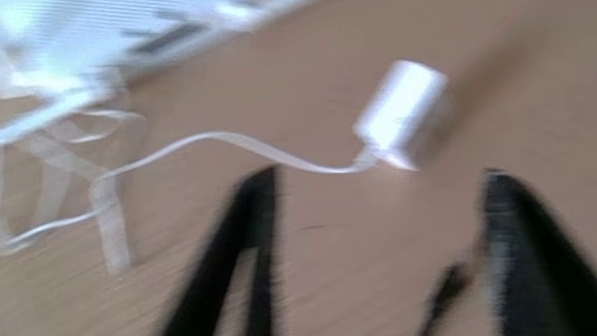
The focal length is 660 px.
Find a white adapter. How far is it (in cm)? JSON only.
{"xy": [400, 126], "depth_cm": 40.0}
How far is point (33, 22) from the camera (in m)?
0.52
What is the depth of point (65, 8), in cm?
52.2
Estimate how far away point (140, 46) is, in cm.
50.5
